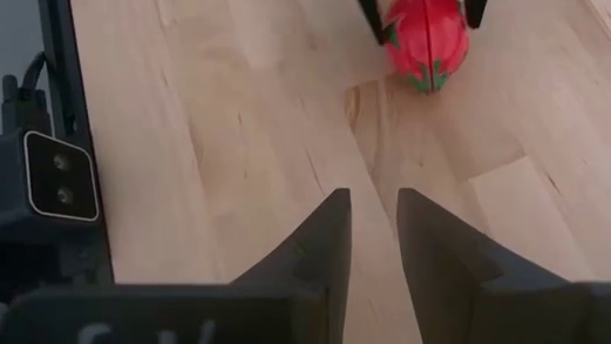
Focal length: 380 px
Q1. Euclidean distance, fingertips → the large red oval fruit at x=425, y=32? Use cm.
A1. 12.2 centimeters.

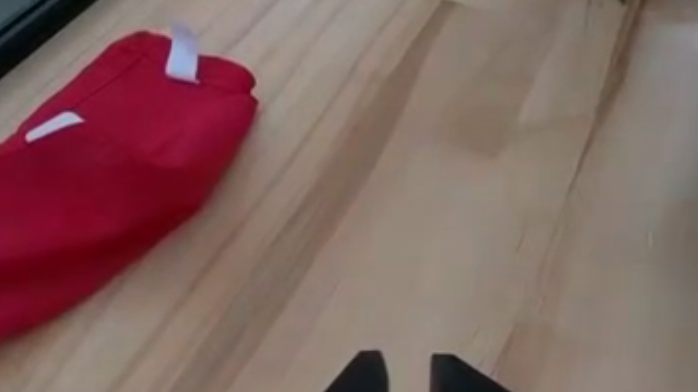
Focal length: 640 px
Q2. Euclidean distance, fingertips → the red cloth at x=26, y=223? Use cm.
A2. 27.7 centimeters.

